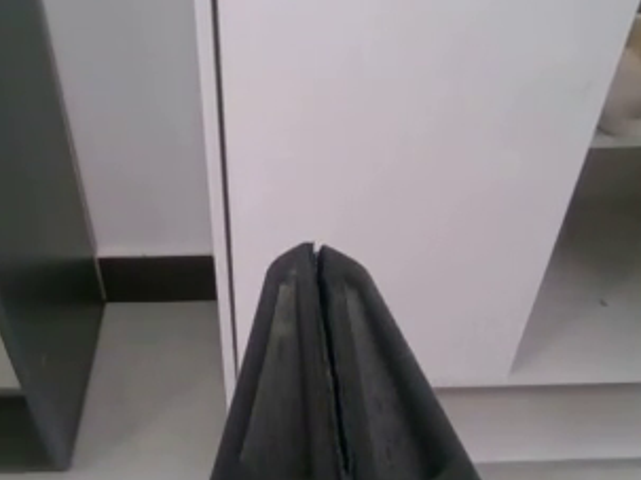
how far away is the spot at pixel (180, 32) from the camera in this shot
76.8cm, roughly.
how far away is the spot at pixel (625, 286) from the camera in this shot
82.4cm, roughly.
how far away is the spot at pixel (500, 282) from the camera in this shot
62.4cm, roughly.
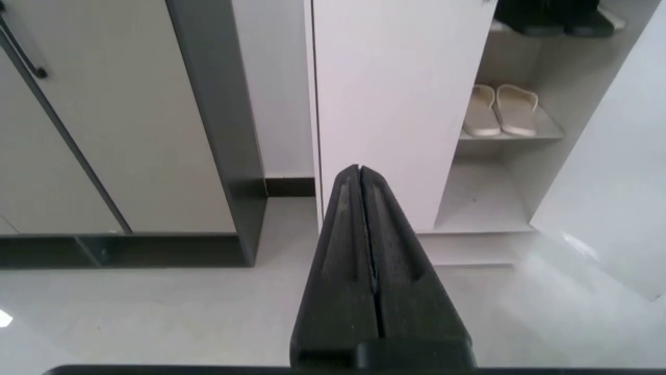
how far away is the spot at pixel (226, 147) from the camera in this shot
72.7cm, roughly.
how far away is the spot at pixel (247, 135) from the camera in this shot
90.1cm, roughly.
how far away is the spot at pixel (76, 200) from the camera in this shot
78.0cm, roughly.
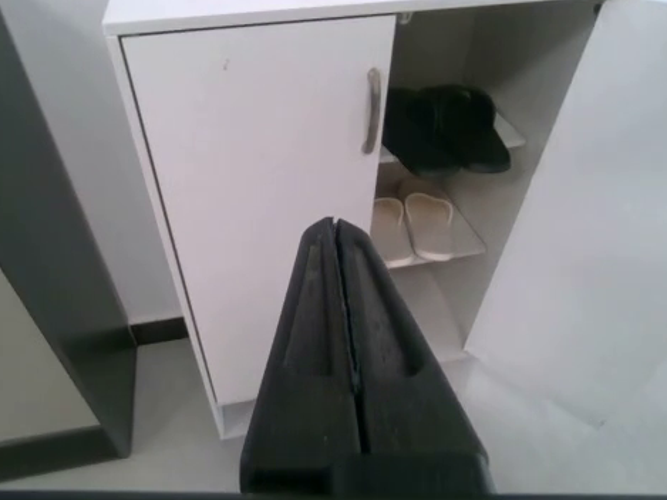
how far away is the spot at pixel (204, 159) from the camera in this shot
51.6cm, roughly.
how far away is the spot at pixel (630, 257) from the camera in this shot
67.7cm, roughly.
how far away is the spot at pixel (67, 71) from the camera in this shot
69.8cm, roughly.
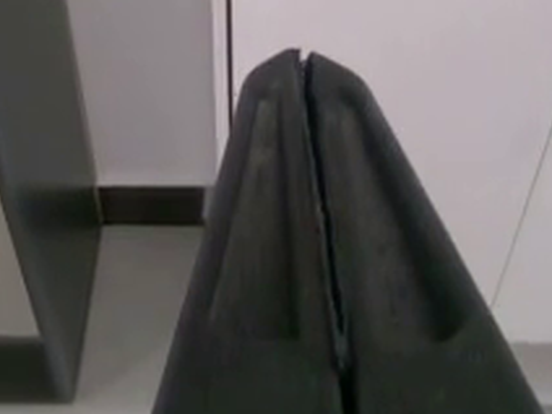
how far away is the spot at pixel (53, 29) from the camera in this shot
90.9cm, roughly.
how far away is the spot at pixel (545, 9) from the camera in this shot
63.8cm, roughly.
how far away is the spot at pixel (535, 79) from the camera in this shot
69.3cm, roughly.
